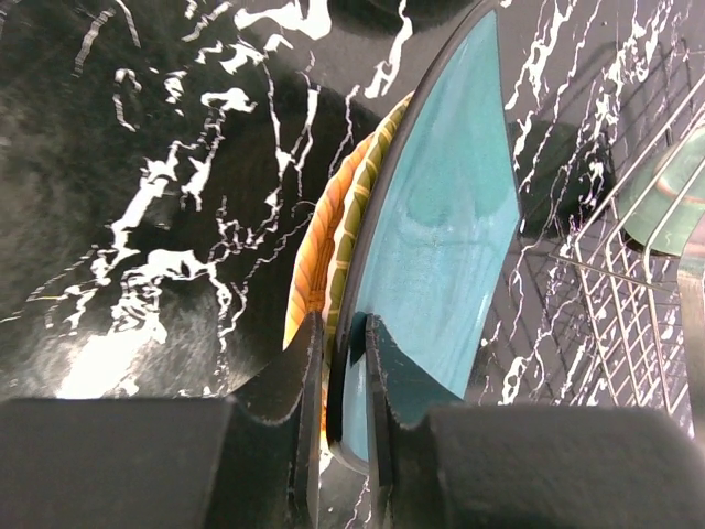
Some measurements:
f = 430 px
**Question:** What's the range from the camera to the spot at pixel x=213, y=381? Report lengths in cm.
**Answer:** Approx. 21.0 centimetres

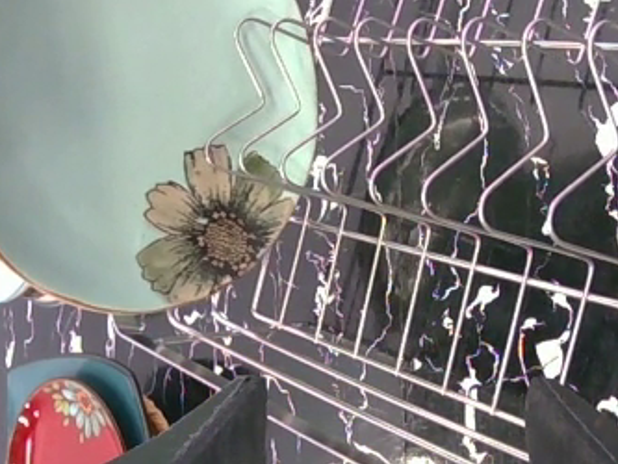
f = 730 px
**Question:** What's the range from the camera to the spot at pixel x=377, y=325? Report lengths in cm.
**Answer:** Approx. 41.2 centimetres

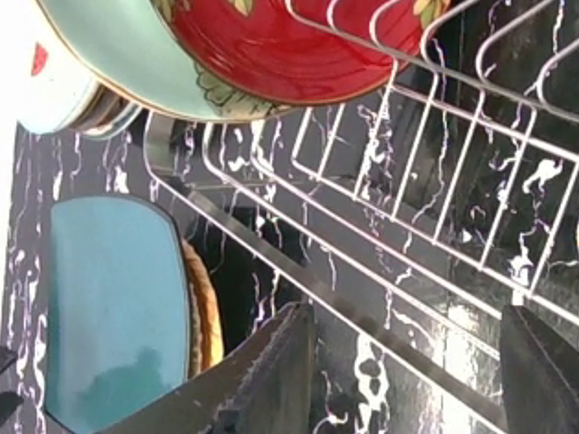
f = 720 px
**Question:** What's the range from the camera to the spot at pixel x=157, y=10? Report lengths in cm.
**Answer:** Approx. 33.5 centimetres

